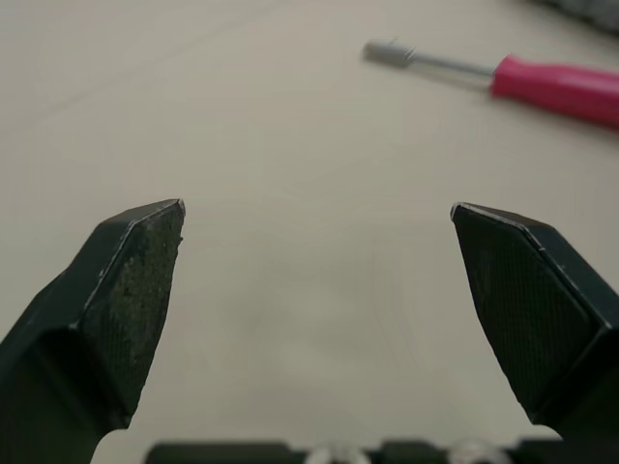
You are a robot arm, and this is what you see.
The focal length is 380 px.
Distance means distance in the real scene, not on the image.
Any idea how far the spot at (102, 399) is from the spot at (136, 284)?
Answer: About 19 mm.
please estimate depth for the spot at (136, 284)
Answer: About 69 mm.
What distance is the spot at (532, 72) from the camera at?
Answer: About 225 mm.
